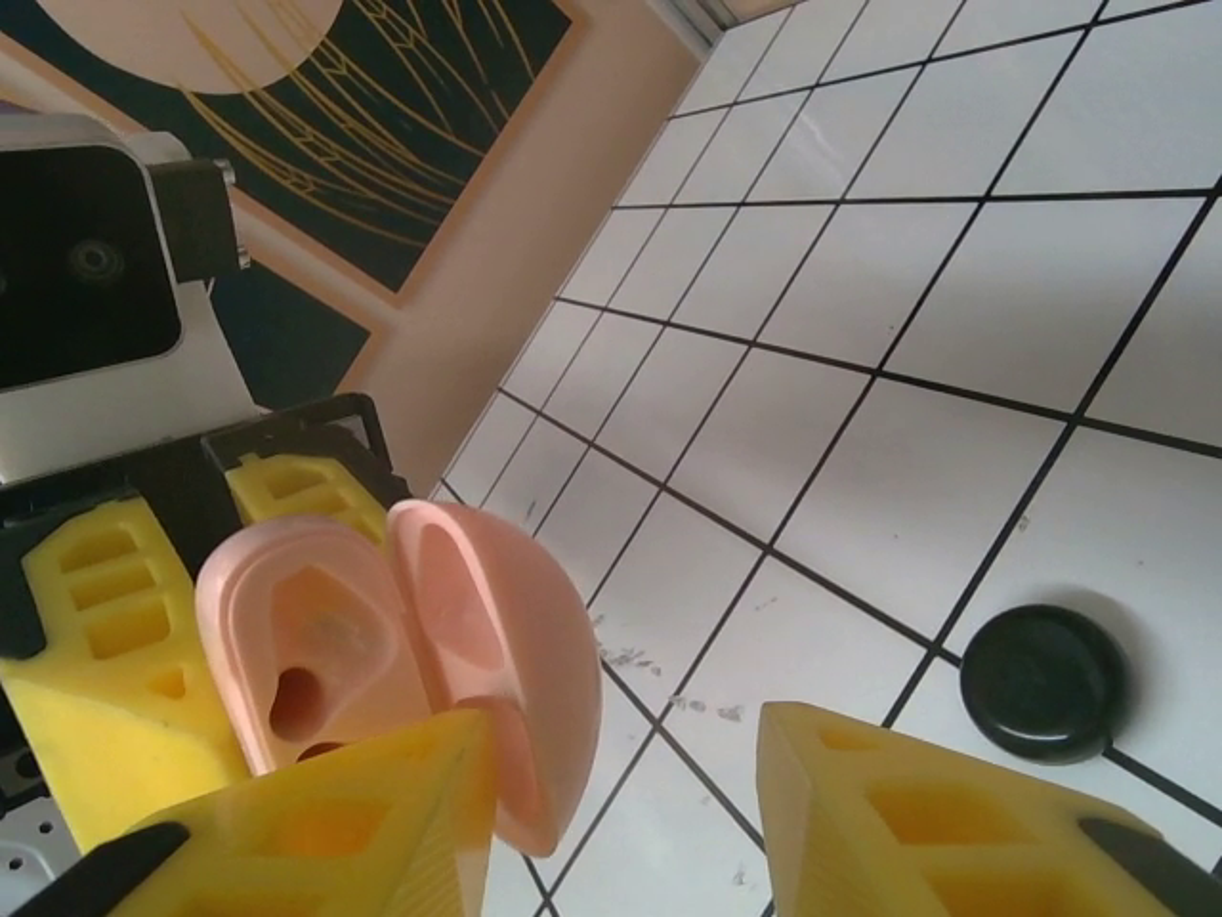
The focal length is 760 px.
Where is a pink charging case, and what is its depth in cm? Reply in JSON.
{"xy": [340, 640], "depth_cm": 9.2}
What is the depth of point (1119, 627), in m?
0.236
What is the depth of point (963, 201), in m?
0.374
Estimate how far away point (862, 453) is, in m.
0.347
